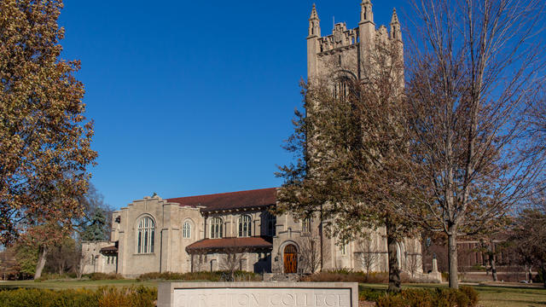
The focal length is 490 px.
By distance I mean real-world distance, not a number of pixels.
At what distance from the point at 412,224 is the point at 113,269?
46215 millimetres

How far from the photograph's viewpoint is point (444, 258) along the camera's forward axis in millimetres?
70000

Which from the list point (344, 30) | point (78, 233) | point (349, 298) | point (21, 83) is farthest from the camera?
point (78, 233)

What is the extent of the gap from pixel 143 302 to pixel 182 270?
36.3m

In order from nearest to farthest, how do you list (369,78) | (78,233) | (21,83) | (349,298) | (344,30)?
1. (349,298)
2. (21,83)
3. (369,78)
4. (344,30)
5. (78,233)

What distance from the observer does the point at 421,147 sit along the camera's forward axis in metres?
17.0

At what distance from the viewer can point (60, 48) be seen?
2166 cm

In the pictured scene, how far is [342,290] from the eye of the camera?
48.6ft

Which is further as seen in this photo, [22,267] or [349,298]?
[22,267]

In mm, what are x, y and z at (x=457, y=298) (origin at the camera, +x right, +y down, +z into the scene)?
(5930, 4670, 15867)

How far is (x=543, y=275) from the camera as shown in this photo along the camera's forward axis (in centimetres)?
4609

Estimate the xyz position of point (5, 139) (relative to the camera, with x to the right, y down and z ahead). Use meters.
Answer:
(-9.71, -0.51, 17.94)

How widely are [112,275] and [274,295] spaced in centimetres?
4185

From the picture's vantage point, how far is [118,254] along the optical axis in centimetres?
5462

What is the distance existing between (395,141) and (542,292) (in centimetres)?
1799

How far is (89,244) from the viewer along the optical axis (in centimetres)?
5956

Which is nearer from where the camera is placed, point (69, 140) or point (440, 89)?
point (440, 89)

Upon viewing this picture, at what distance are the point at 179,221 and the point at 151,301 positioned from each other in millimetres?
36395

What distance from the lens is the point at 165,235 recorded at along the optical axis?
5122 cm

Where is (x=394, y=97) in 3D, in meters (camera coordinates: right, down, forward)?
(4.79, -2.20, 19.47)

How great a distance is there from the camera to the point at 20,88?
1875 centimetres

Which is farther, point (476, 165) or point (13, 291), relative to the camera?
point (13, 291)

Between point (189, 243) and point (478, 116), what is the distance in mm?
42568
